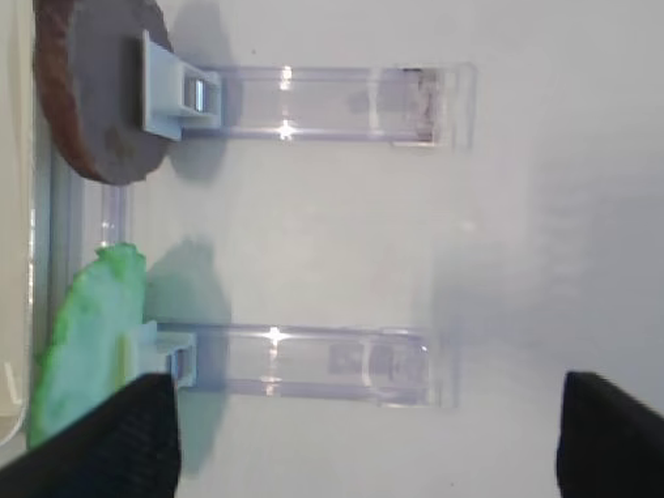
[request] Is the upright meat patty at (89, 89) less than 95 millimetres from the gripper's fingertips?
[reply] nope
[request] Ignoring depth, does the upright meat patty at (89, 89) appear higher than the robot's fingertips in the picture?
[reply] yep
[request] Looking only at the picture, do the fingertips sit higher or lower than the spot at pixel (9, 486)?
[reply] higher
